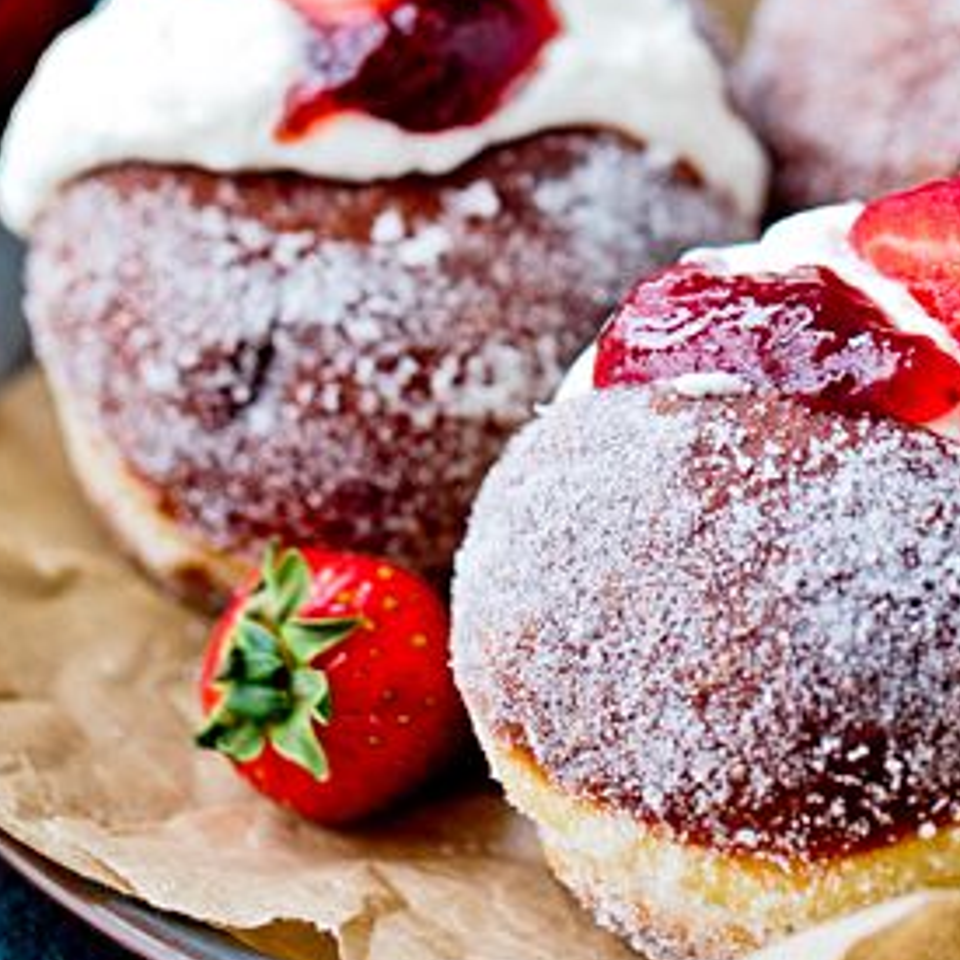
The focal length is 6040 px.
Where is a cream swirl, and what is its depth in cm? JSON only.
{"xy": [256, 64], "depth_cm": 60.4}
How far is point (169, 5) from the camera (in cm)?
61.5
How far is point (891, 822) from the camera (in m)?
0.545
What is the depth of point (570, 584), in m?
0.555
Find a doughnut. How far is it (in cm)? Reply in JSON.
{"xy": [881, 567], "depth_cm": 54.7}
